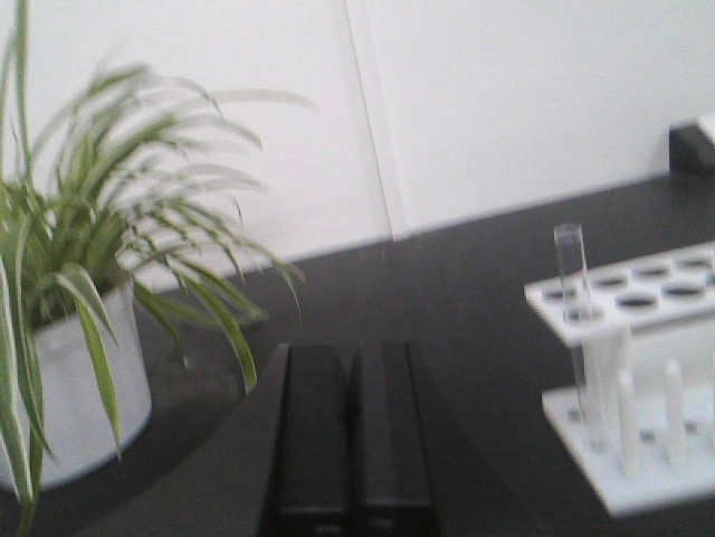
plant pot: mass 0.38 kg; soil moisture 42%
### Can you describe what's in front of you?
A leafy green plant in a white pot stands on the left of a dark surface, a white rack holding a clear tube is on the right, and black gripper fingers are in the foreground.

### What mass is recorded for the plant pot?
0.38 kg

### checking depth order, the spot at pixel [385, 90] or the test tube at pixel [571, 279] nearer the camera?
The test tube at pixel [571, 279].

### Checking: how far is the test tube at pixel [571, 279] from the spot at pixel [613, 198], in centimeters?
Approximately 56.0 cm.

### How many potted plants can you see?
There is one potted plant.

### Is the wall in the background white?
Yes, it's white.

### Please determine how far apart the spot at pixel [603, 487] and the white rack at pixel [604, 317] are. In centimeters, please.
Approximately 10.3 cm.

### Of the two, the spot at pixel [313, 186] and the white rack at pixel [604, 317], which one is farther back?
The spot at pixel [313, 186].

